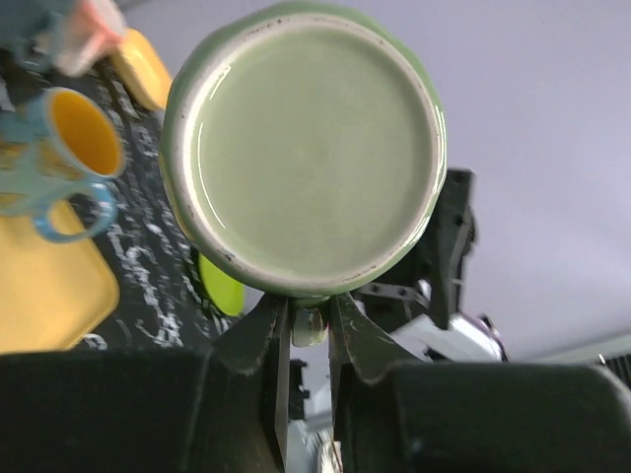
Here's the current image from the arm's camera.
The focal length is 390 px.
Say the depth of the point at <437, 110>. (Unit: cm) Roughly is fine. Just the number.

10

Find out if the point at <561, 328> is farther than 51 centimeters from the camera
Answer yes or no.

yes

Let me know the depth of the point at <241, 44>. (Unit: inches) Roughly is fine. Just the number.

4

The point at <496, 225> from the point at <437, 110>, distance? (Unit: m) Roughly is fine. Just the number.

0.76

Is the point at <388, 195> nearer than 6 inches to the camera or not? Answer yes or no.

yes

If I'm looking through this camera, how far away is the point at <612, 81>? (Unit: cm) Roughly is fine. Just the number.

71

